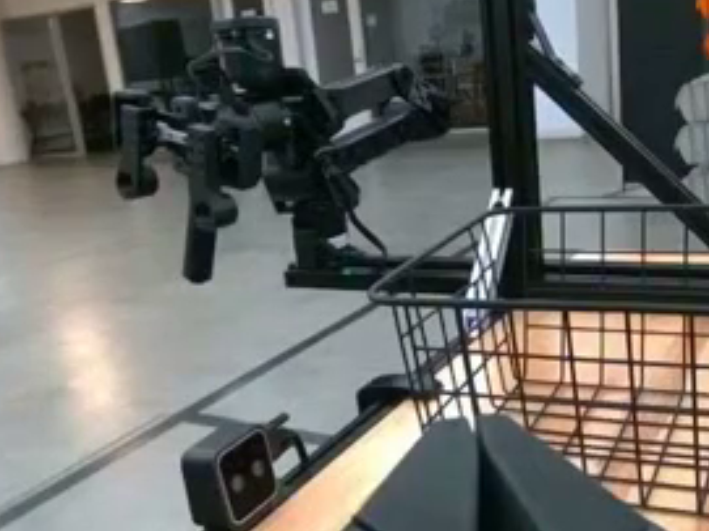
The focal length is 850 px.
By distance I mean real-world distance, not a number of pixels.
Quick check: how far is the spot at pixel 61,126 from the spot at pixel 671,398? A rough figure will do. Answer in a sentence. It's about 539cm.
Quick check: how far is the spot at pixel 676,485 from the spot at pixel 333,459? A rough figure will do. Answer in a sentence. It's about 21cm.
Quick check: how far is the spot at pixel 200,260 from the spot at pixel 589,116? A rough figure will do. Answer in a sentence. It's about 37cm.
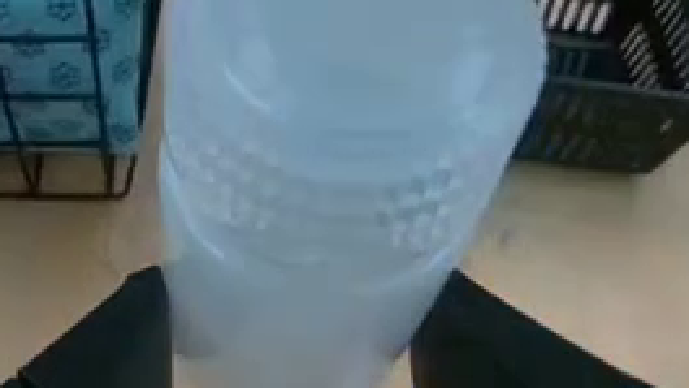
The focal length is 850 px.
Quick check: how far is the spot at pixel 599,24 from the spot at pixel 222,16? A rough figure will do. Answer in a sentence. It's about 36cm.
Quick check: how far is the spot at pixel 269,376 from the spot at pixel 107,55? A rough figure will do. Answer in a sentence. It's about 17cm.
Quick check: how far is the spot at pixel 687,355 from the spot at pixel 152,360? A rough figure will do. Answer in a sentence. It's about 26cm.
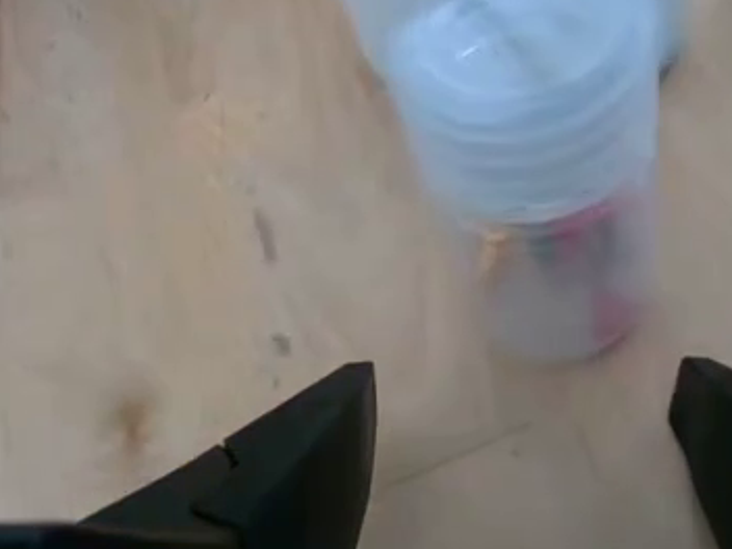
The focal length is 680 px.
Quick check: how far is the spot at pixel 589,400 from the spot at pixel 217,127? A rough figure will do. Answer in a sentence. It's about 11cm.
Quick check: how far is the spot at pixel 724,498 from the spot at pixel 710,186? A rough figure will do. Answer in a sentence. It's about 6cm.
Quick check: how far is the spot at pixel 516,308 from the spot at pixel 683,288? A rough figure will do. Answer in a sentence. It's about 3cm.
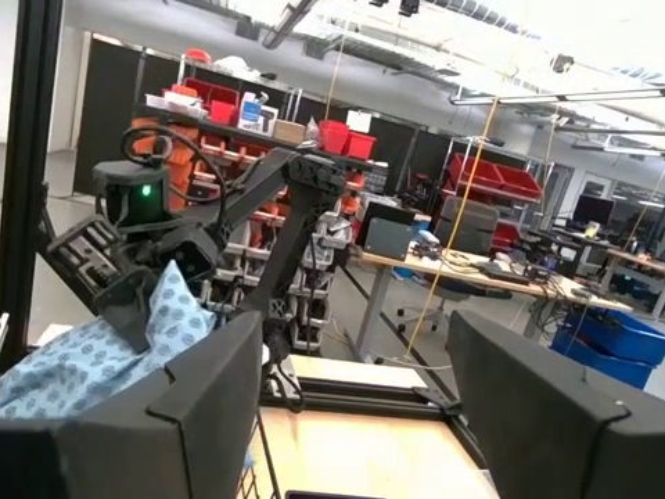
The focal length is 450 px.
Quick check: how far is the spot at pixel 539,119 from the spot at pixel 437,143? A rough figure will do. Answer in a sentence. It's about 139cm.
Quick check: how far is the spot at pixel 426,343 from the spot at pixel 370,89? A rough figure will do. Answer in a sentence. It's about 300cm.
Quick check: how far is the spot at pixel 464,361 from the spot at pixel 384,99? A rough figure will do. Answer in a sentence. It's about 514cm.
